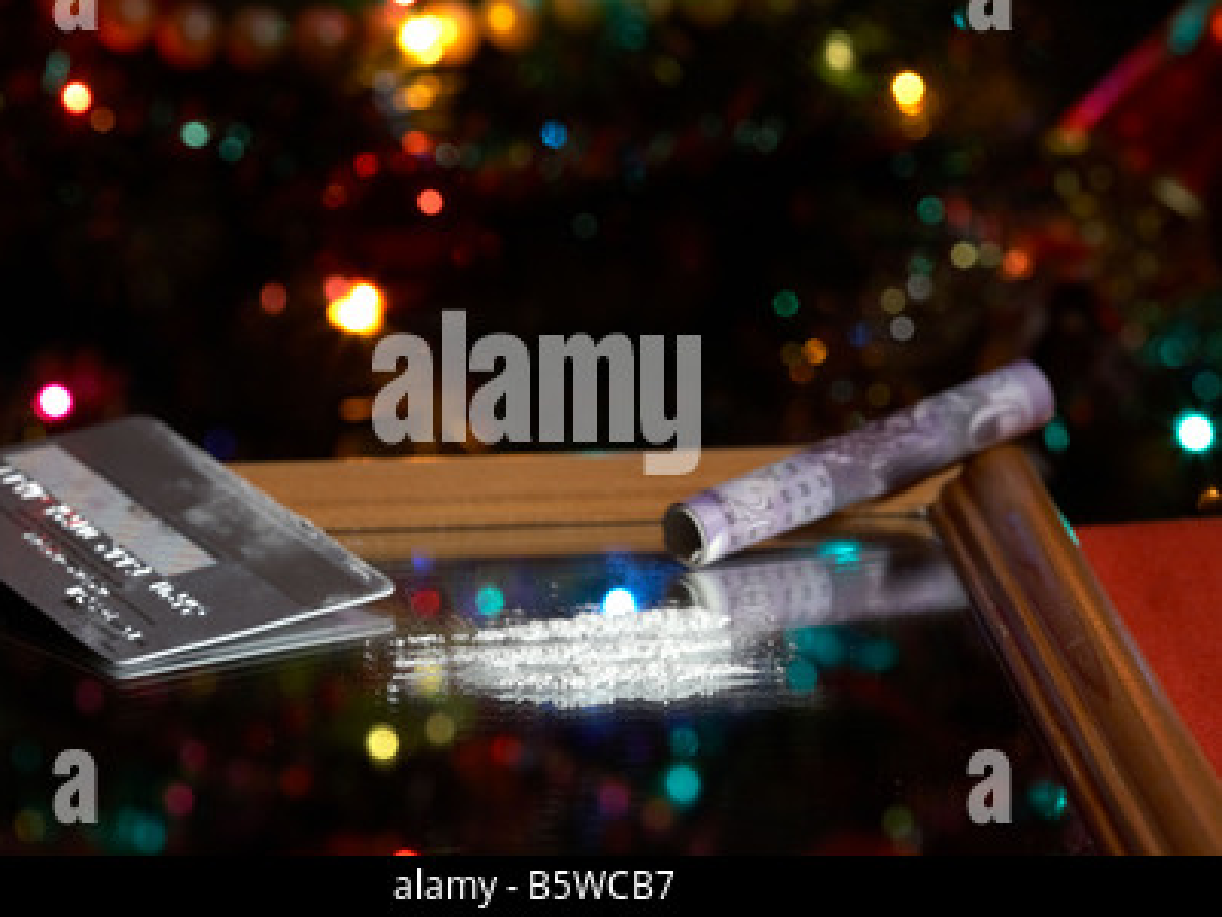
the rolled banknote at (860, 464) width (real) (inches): 0.5
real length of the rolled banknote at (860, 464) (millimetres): 80
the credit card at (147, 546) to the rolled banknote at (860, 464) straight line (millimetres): 138
